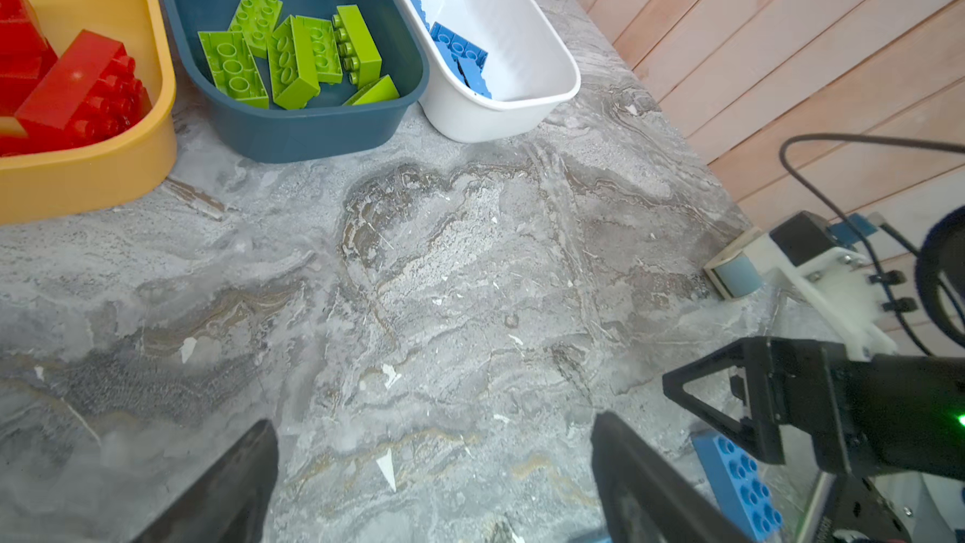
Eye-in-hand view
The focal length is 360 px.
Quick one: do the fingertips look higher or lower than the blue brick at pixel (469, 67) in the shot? In the shot, the fingertips appear lower than the blue brick at pixel (469, 67).
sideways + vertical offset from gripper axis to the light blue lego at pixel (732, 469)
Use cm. Move 22.6 centimetres right and 19.3 centimetres down.
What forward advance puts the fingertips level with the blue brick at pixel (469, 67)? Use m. Approx. 0.316 metres.
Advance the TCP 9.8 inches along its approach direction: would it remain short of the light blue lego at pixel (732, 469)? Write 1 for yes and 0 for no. 0
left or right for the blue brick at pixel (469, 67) For the blue brick at pixel (469, 67), it's right.
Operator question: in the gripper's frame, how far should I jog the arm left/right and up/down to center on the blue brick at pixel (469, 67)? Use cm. Go 3.1 centimetres right and 5.6 centimetres up.
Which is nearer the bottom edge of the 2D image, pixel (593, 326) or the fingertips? The fingertips are closer to the bottom edge than pixel (593, 326).
